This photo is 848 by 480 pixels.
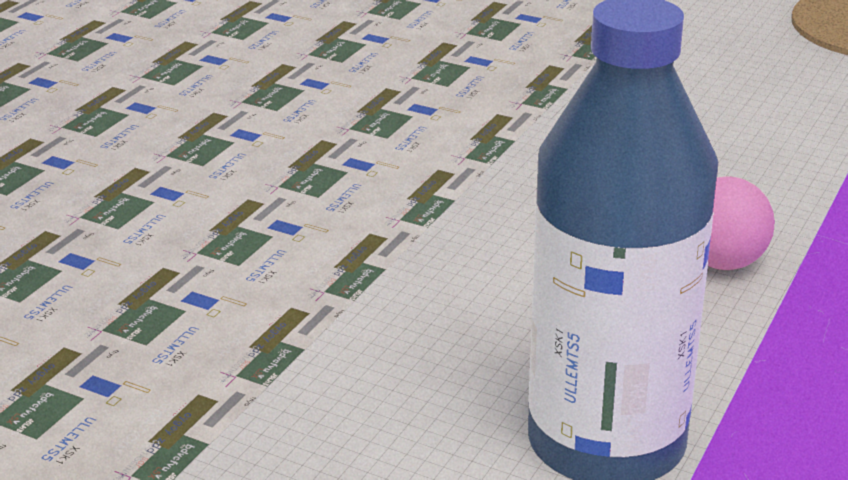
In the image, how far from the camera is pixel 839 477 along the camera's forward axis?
559 mm

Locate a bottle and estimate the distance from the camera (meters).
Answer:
(621,256), 0.501 meters

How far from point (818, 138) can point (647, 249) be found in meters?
0.325

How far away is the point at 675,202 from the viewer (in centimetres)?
49.3

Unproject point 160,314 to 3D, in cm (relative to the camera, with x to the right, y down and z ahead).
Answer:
(-40.1, 11.3, 224.1)

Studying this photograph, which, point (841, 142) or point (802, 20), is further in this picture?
point (802, 20)

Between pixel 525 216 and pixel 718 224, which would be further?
pixel 525 216

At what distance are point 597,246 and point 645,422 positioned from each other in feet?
0.259

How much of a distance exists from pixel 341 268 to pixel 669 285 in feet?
6.060

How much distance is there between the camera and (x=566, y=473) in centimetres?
56.0

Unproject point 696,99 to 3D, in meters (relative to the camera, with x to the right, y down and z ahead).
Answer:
(0.154, -0.079, 0.830)

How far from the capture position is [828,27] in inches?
35.52

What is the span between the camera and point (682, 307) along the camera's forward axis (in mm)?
520

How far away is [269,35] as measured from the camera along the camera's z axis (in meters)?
3.109

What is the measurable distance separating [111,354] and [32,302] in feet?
0.656

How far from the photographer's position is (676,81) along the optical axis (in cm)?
49.4

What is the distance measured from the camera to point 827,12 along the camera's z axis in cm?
92.2

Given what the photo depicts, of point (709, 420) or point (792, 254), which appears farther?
point (792, 254)
